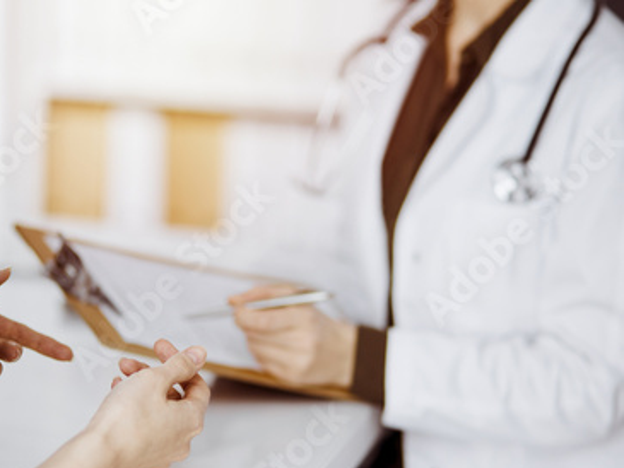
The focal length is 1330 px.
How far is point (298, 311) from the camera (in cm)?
113.6
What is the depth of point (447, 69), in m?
1.321
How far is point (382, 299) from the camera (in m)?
1.274
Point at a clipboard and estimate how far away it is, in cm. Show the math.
Position in the image: (101, 306)
Endpoints: (16, 228), (354, 398)
Span in pixels = √((354 − 16)² + (398 − 228)²) = 378 px
Real span ≈ 31.7 cm
Distance from the camera = focal length × real span ÷ span in pixels = 1330 × 31.7 ÷ 378 = 111.5 cm
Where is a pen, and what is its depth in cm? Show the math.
Position in the image: (270, 303)
Endpoints: (185, 316), (330, 294)
Span in pixels = √((330 − 185)² + (316 − 294)²) = 147 px
Real span ≈ 12.4 cm
Distance from the camera = focal length × real span ÷ span in pixels = 1330 × 12.4 ÷ 147 = 112.2 cm
